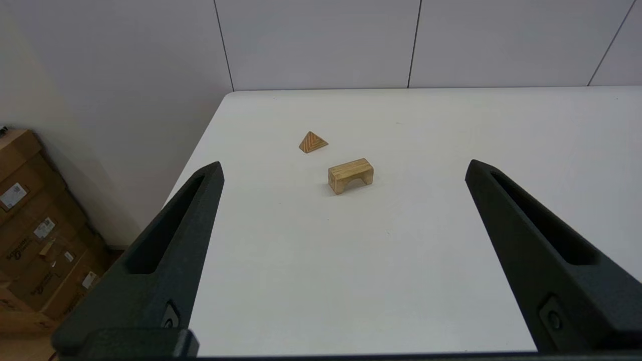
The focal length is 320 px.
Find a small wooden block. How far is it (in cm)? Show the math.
Pixel: (357, 169)
Endpoints: (328, 183), (373, 168)
Apparent span = sqrt((373 - 328)^2 + (183 - 168)^2) = 47 px
True span ≈ 6.8 cm
Depth = focal length * true span / apparent span = 320 * 6.8 / 47 = 46.3 cm
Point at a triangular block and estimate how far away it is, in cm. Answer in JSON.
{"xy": [313, 142], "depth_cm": 55.7}
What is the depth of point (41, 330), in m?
1.004
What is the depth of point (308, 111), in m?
0.658
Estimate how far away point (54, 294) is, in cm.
98.5
